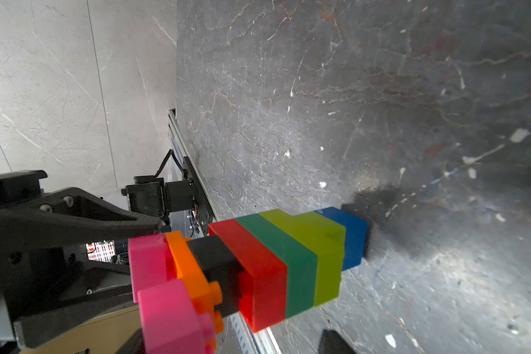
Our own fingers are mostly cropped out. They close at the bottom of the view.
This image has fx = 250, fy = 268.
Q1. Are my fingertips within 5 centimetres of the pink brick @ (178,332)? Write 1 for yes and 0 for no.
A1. 1

